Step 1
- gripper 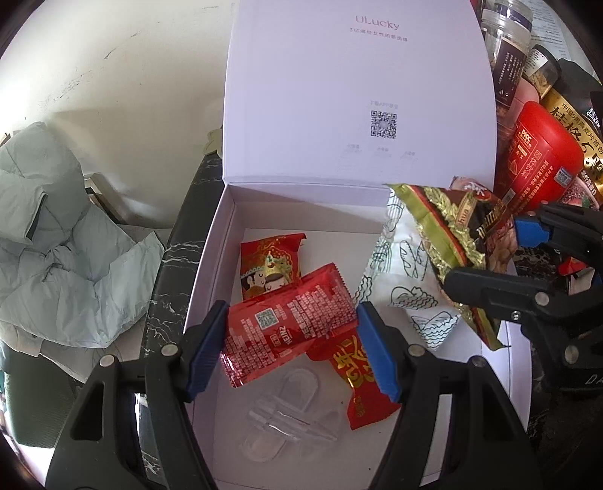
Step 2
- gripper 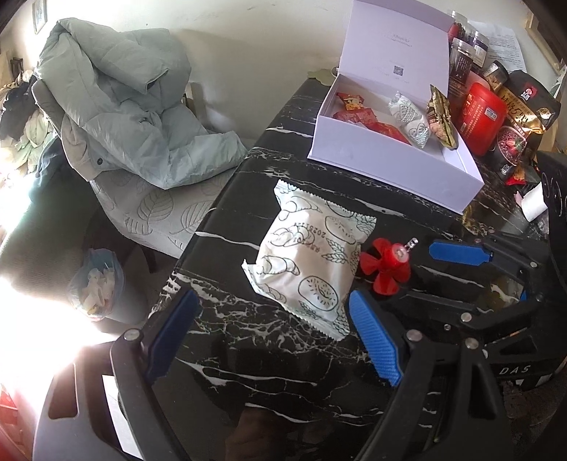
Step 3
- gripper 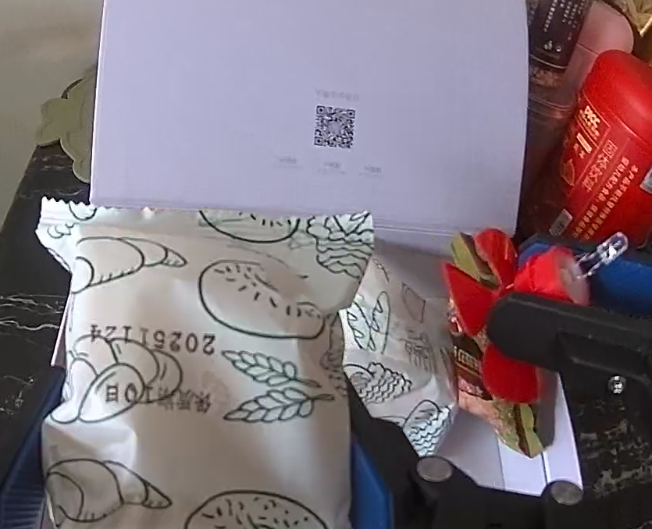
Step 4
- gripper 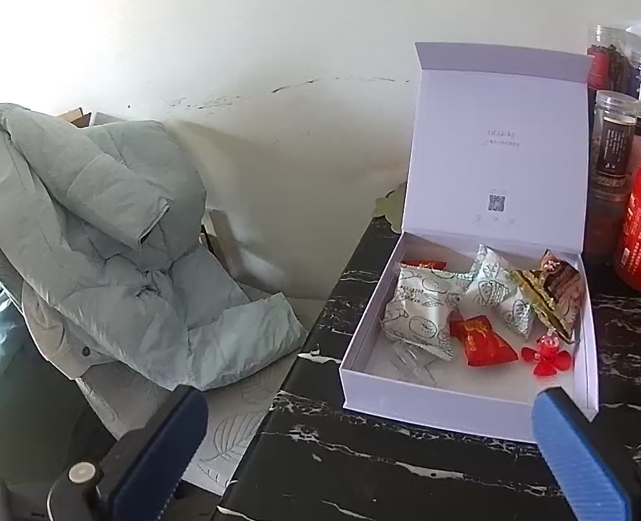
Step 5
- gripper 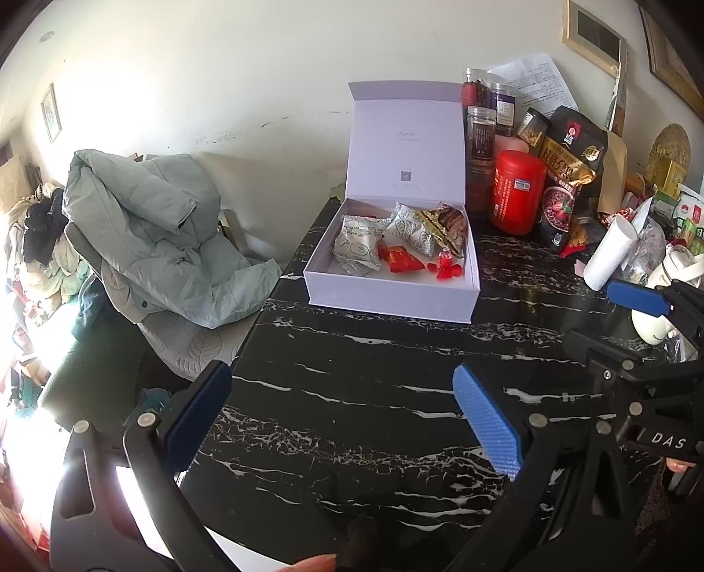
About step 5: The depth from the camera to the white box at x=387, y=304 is 342mm.
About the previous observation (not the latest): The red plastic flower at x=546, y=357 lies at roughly 341mm from the camera.
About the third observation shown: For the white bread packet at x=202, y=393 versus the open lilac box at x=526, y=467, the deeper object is the open lilac box.
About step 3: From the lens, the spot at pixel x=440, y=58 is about 224mm away.
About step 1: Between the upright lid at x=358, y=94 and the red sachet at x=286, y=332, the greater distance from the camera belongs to the upright lid.
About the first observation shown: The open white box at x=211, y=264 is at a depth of 138mm.
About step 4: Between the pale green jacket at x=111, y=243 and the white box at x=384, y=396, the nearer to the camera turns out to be the white box.
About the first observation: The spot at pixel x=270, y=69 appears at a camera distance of 129mm.
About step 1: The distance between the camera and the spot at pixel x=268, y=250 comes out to 161mm.
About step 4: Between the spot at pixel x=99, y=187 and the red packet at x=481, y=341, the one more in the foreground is the red packet at x=481, y=341.
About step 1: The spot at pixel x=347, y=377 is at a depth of 117mm.
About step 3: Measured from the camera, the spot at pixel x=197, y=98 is 203mm away.
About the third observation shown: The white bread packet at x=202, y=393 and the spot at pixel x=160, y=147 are 153mm apart.
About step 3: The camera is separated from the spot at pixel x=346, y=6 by 209mm.
